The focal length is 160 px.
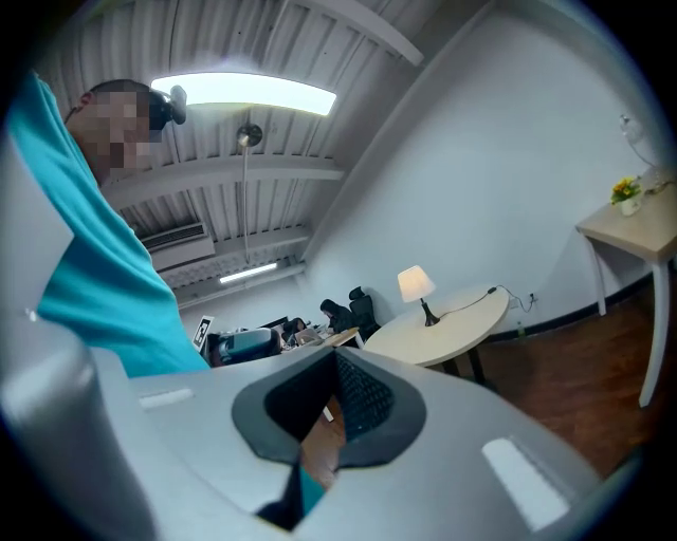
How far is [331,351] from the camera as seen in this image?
0.100 metres

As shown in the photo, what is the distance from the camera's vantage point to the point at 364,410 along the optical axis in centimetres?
6.9

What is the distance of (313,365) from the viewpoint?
0.271ft

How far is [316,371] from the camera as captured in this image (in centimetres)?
8.4

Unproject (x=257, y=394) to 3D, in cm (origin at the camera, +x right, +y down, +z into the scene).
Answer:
(-3.2, 5.2, 5.0)

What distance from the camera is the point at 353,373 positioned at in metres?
0.082

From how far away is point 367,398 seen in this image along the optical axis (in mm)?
69

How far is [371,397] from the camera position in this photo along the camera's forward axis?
0.217 ft

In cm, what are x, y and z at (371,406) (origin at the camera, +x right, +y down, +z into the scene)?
(1.8, 7.2, 6.4)

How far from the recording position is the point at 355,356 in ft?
0.305

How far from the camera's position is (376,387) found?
0.213 ft
